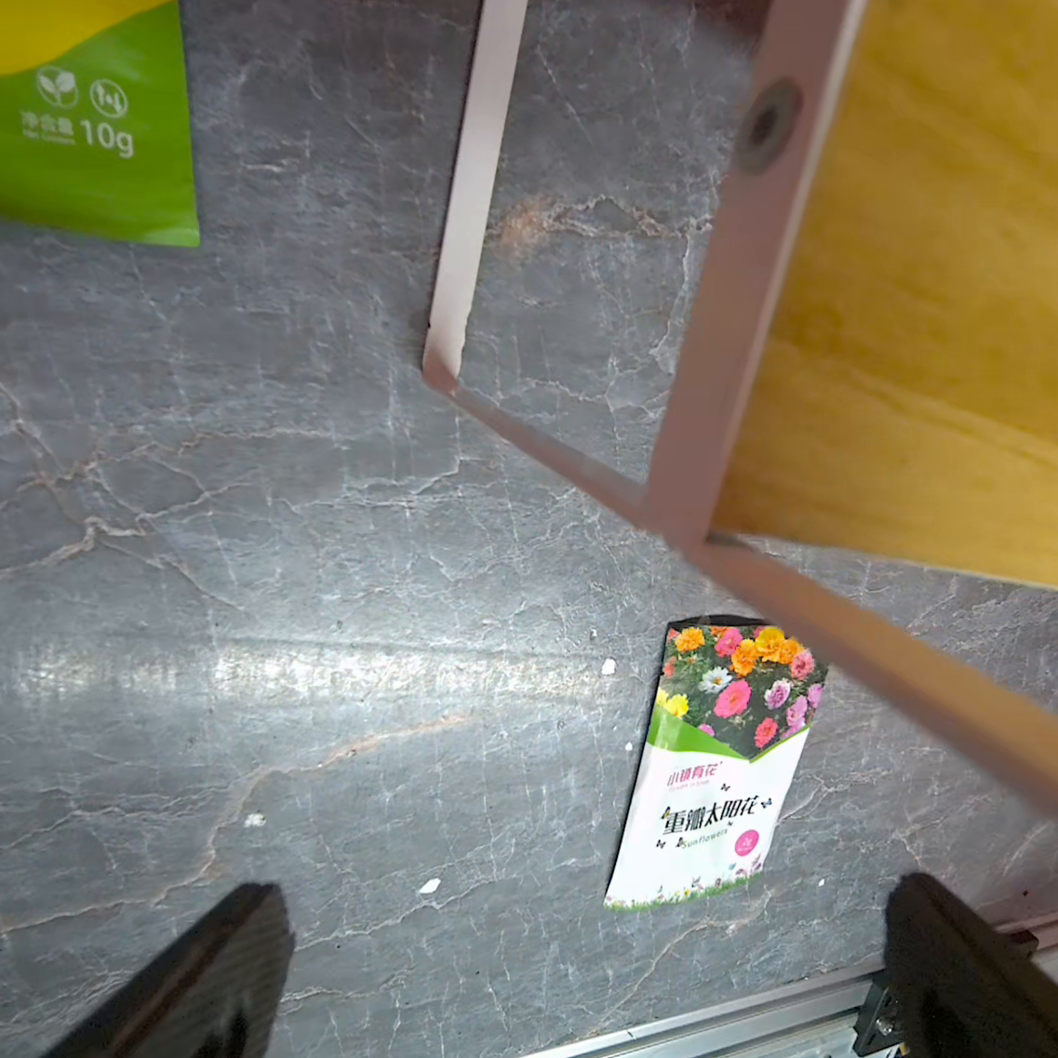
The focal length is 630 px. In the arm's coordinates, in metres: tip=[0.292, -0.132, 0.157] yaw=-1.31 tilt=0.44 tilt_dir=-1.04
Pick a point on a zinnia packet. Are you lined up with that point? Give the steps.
Zinnia packet: at (743, 684)
Going straight down, the gripper lands at: (412, 566)
Error right in the picture ≈ 0.146 m
Error up in the picture ≈ -0.078 m
Picture right, in the arm's axes = (cos(yaw), sin(yaw)) = (cos(-1.31), sin(-1.31)) = (0.258, -0.966)
Picture up, in the arm's axes = (-sin(yaw), cos(yaw)) = (0.966, 0.258)
Move = error right × picture right + error up × picture up = 0.146 × (0.258, -0.966) + (-0.078) × (0.966, 0.258) = (-0.038, -0.161) m
Target = tip + move = (0.292, -0.132) + (-0.038, -0.161) = (0.254, -0.293) m
Distance to move = √((-0.038)² + (-0.161)²) = 0.165 m
Lined up (within 0.02 m)? 0.165 ≥ 0.02, so no
